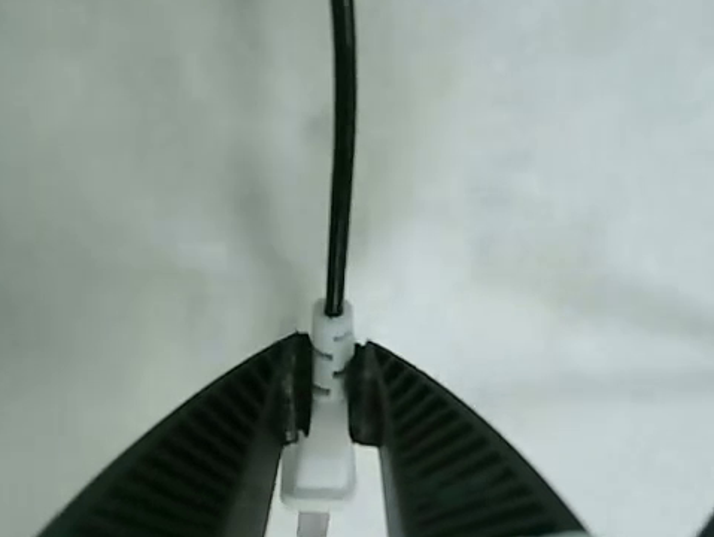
> How far away does the surface at (146, 114) sit from the point where this was shot? No need to be exact. Reply in plain English.
I'd say 13 centimetres.
> Any idea how far the surface at (488, 9) is from the surface at (486, 518)? No need to be exact. Reply in plain English.
Best guess: 8 centimetres.
> Which lies at the greater depth: the surface at (489, 42) or the surface at (155, 452)? Reply in plain English.
Farther: the surface at (489, 42)
> Of the surface at (594, 415) and the surface at (486, 518), which one is farther from the camera? Reply in plain English.
I think the surface at (594, 415).
